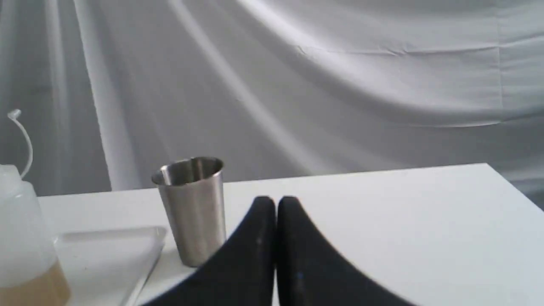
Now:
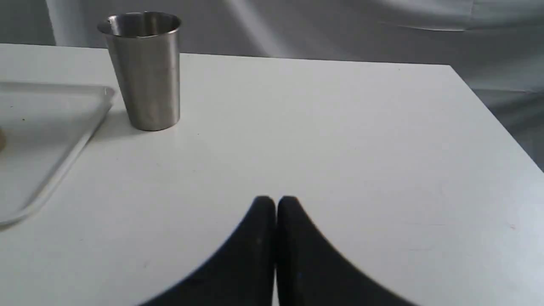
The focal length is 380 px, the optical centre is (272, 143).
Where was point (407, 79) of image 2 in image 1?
[449, 183]
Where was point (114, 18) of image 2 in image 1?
[165, 168]
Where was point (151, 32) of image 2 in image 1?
[198, 175]
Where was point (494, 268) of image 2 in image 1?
out of view
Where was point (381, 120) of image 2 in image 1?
[429, 232]
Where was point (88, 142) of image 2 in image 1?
[144, 285]
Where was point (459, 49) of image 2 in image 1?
[498, 140]
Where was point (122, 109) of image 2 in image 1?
[173, 247]
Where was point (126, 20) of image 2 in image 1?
[176, 169]
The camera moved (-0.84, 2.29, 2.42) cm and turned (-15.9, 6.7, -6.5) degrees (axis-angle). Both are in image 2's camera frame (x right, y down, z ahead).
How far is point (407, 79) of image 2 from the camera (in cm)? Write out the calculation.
In image 1: (449, 183)
Lens distortion: small
Without the rotation = (449, 183) rotated by (15.9, -6.7, 6.5) degrees = (398, 94)
Disparity in y = 94 - 79 = 15 px
Pixels from centre = 94 - 143 = -49 px
Depth = (focal length · move down - pixels from centre · move ahead) / disparity = (380 · 2.29 - (-49) · 2.42) / 15 = (870.2 - (-118.58)) / 15 = 988.78 / 15 = 65.9 cm
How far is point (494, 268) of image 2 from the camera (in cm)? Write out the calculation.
In image 1: out of view, so can't triangulate
Depth by eye ≈ 33.3 cm
